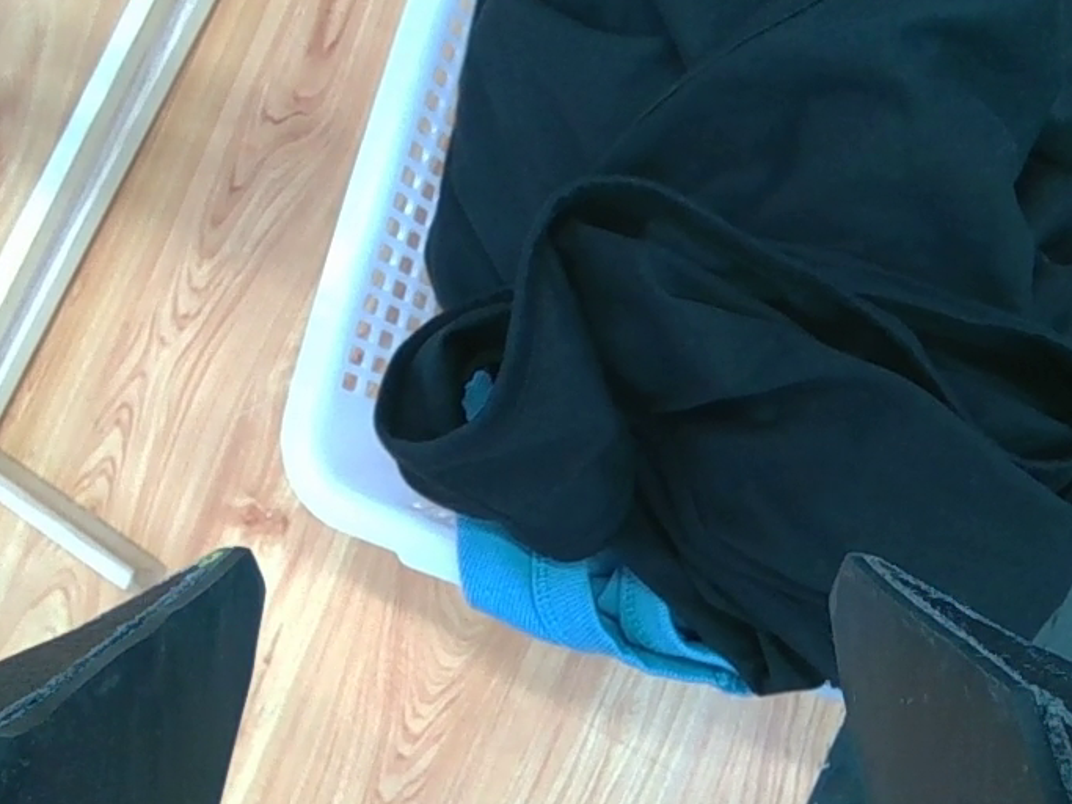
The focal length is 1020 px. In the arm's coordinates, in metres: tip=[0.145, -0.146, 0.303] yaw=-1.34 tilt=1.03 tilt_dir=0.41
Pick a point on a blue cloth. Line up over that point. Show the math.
Blue cloth: at (581, 605)
Where the gripper would land: (704, 587)
Offset right in the image ≈ -0.040 m
Offset up in the image ≈ -0.006 m
Image right, in the arm's axes = (cos(yaw), sin(yaw)) = (cos(-1.34), sin(-1.34)) = (0.229, -0.973)
Image up, in the arm's axes = (-sin(yaw), cos(yaw)) = (0.973, 0.229)
Move = offset right × image right + offset up × image up = -0.040 × (0.229, -0.973) + (-0.006) × (0.973, 0.229) = (-0.015, 0.038) m
New position = tip + move = (0.145, -0.146) + (-0.015, 0.038) = (0.130, -0.108) m
Length of the move = √((-0.015)² + 0.038²) = 0.041 m
Lined up before the move (within 0.02 m)? 0.041 ≥ 0.02, so no
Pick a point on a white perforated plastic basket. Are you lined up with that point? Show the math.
White perforated plastic basket: at (372, 299)
Where the gripper would land: (704, 587)
Offset right in the image ≈ -0.136 m
Offset up in the image ≈ 0.111 m
Image right, in the arm's axes = (cos(yaw), sin(yaw)) = (cos(-1.34), sin(-1.34)) = (0.229, -0.973)
Image up, in the arm's axes = (-sin(yaw), cos(yaw)) = (0.973, 0.229)
Move = offset right × image right + offset up × image up = -0.136 × (0.229, -0.973) + 0.111 × (0.973, 0.229) = (0.077, 0.158) m
New position = tip + move = (0.145, -0.146) + (0.077, 0.158) = (0.222, 0.012) m
Length of the move = √(0.077² + 0.158²) = 0.176 m
Lined up (within 0.02 m)? 0.176 ≥ 0.02, so no
